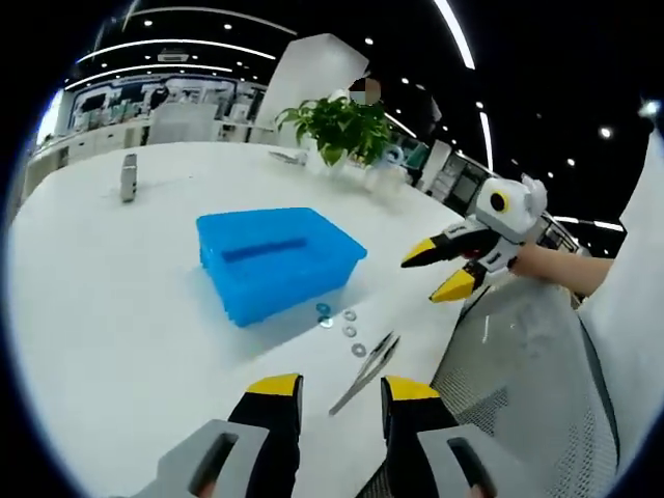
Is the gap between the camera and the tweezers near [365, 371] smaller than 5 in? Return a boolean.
False
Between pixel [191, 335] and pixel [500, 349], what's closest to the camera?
Pixel [191, 335]
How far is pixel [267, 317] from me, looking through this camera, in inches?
Approximately 7.7 in
